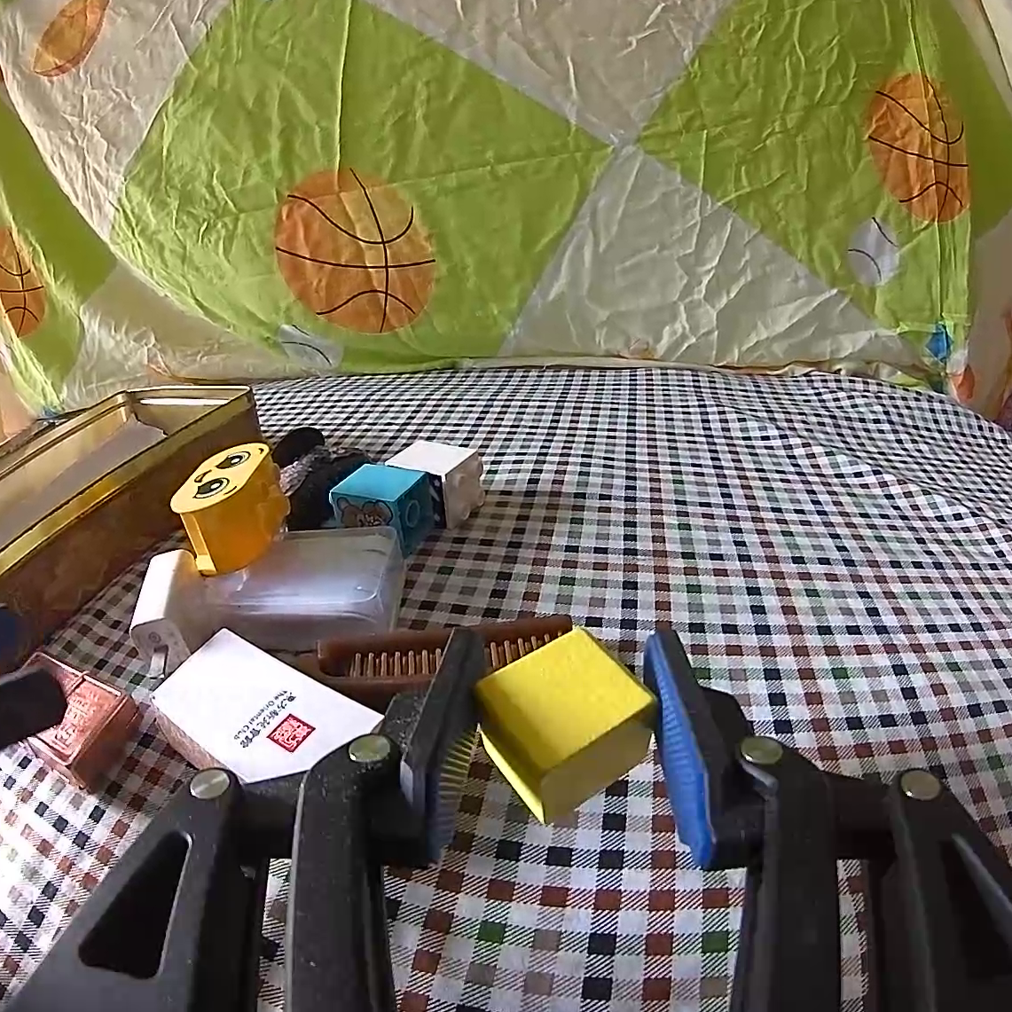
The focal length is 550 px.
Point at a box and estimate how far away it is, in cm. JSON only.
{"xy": [374, 496], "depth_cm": 23.4}
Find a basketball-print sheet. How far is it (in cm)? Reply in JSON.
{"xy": [231, 136], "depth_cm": 34.9}
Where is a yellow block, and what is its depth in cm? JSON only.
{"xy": [566, 720], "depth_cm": 9.6}
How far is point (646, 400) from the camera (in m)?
0.422
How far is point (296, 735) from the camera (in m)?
0.126
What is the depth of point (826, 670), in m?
0.179
